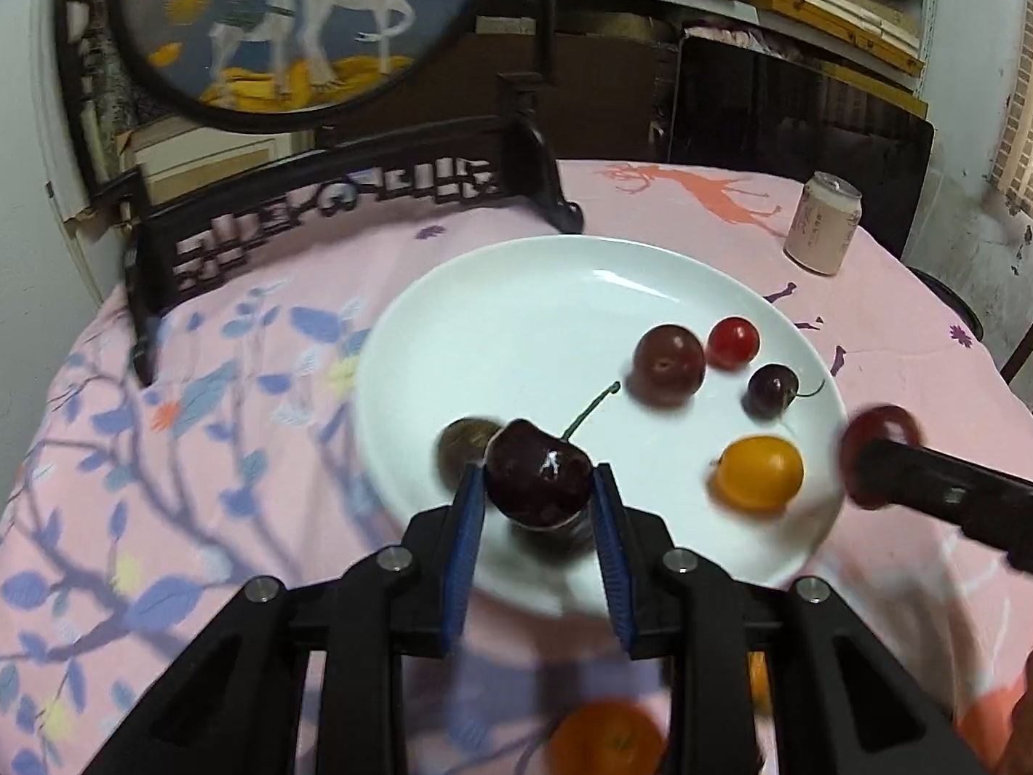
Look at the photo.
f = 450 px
Quick check: the dark cherry at (539, 475) wider than 5 cm?
1: Yes
2: No

2

From the camera's point of view, is the orange-yellow fruit at (761, 473) or the white oval plate at (535, 286) farther away?
1: the white oval plate
2: the orange-yellow fruit

1

Which one's further back, the drink can at (823, 224) or the red tomato at (733, 342)?
1: the drink can
2: the red tomato

1

How far off is the dark cherry at (539, 475) from whoever took this picture?
1: 11.0 cm
2: 5.4 cm

1

What is the distance between the camera and the plum at (668, 366)?
1: 21.6 cm
2: 52.0 cm
3: 33.5 cm

1

